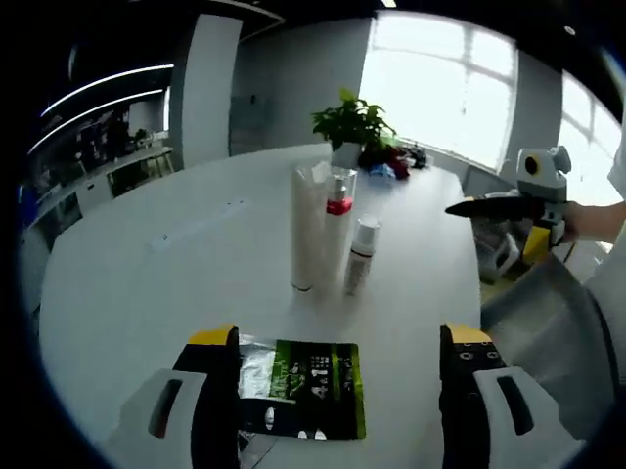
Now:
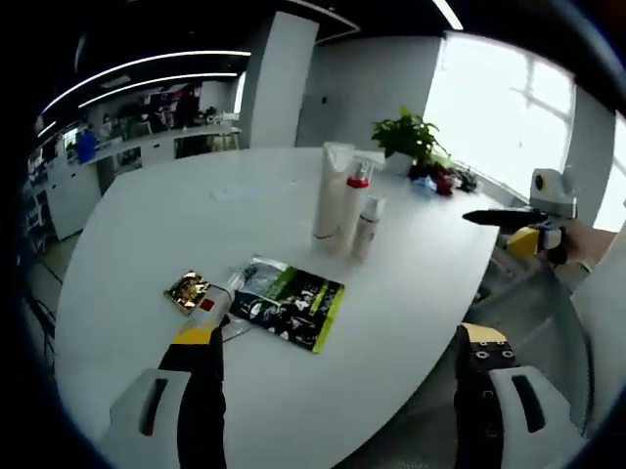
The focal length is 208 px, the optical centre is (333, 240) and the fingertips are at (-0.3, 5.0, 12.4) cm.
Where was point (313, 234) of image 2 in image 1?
[293, 285]
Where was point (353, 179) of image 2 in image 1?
[332, 201]
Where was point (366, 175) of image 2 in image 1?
[348, 193]
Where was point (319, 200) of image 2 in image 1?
[295, 241]
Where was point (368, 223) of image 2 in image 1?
[363, 258]
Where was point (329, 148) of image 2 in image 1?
[298, 168]
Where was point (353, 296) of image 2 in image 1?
[370, 352]
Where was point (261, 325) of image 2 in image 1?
[286, 435]
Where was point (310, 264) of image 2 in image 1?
[299, 326]
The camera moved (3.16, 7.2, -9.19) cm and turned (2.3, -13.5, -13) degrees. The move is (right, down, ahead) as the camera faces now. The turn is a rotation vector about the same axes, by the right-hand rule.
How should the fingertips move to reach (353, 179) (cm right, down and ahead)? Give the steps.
Same point in image 1: (332, 201)
Lens distortion: small
Corrected for the turn = (332, 201) rotated by (-2.3, 13.5, 13) degrees = (390, 215)
Disparity in x = 390 - 353 = 37 px
Pixels from centre = 390 - 333 = 57 px
Depth = (focal length * move right - pixels from centre * move ahead) / disparity = (208 * 3.16 - 57 * (-9.19)) / 37 = (657.28 - (-523.83)) / 37 = 1181.11 / 37 = 31.9 cm
Right of the camera ~ 3.2 cm
Down from the camera ~ -9.8 cm
From the fingertips = (right, down, depth) - fingertips = (3.2, -9.8, 31.9) - (-0.3, 5.0, 12.4) = (3.5, -14.8, 19.5) cm
If I closed now, would that point be between the fingertips? no
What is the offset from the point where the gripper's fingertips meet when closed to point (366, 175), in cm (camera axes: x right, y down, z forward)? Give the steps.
Same point in image 1: (348, 193)
Lens distortion: small
Corrected for the turn = (348, 193) rotated by (-2.3, 13.5, 13) degrees = (408, 210)
Disparity in x = 408 - 366 = 42 px
Pixels from centre = 408 - 333 = 75 px
Depth = (focal length * move right - pixels from centre * move ahead) / disparity = (208 * 3.16 - 75 * (-9.19)) / 42 = (657.28 - (-689.25)) / 42 = 1346.53 / 42 = 32.1 cm
Right of the camera ~ 5.3 cm
Down from the camera ~ -10.6 cm
From the fingertips = (right, down, depth) - fingertips = (5.3, -10.6, 32.1) - (-0.3, 5.0, 12.4) = (5.6, -15.6, 19.7) cm
If I closed now, would that point be between the fingertips? no
